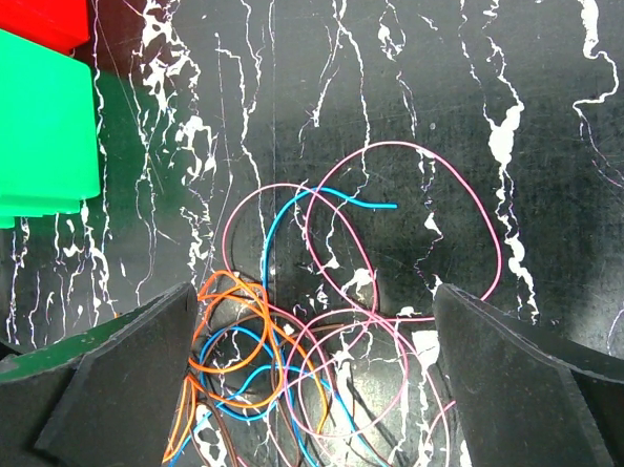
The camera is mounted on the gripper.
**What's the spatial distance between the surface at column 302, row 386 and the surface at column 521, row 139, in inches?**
6.9 inches

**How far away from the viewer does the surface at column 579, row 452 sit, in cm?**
6.5 centimeters

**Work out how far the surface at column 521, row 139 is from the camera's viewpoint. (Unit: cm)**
18.9 centimeters

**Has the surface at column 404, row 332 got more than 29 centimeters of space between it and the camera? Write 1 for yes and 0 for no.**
0

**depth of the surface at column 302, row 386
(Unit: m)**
0.237 meters

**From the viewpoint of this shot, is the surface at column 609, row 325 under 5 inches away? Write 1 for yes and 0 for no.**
0

